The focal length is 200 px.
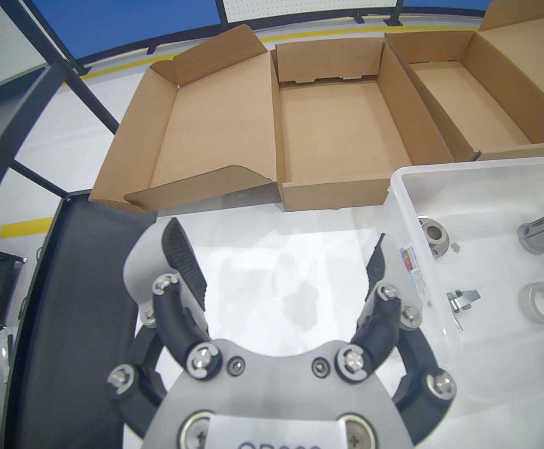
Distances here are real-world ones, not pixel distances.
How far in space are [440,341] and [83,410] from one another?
1.764 ft

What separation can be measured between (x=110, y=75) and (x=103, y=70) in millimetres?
86

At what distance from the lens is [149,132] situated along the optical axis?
0.347 metres

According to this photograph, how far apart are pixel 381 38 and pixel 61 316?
33.56 inches

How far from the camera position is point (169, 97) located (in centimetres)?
38.6

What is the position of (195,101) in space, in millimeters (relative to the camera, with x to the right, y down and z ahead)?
(-132, -228, 364)

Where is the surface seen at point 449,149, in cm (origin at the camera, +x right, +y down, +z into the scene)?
(23.5, -9.9, 24.9)

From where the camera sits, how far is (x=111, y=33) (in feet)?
4.107

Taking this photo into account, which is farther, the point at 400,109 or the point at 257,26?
the point at 257,26

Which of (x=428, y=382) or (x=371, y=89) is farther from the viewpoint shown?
(x=371, y=89)

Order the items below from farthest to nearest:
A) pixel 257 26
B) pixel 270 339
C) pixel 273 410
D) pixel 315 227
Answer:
pixel 257 26
pixel 315 227
pixel 270 339
pixel 273 410

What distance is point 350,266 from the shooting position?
10.02 inches

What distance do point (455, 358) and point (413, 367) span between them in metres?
0.111

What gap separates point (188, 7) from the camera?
1.247 meters

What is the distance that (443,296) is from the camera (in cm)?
15.0

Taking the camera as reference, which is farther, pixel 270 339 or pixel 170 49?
pixel 170 49

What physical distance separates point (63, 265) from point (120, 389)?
617 mm

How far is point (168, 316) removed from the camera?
0.074 metres

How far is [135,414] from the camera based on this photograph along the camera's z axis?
5.9 cm

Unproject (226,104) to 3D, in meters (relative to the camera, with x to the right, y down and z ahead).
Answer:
(-0.067, -0.201, 0.329)

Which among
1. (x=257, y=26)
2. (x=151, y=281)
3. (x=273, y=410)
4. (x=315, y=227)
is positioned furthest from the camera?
(x=257, y=26)

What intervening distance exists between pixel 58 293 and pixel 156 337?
1.927 feet

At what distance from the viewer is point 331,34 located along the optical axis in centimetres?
116.4
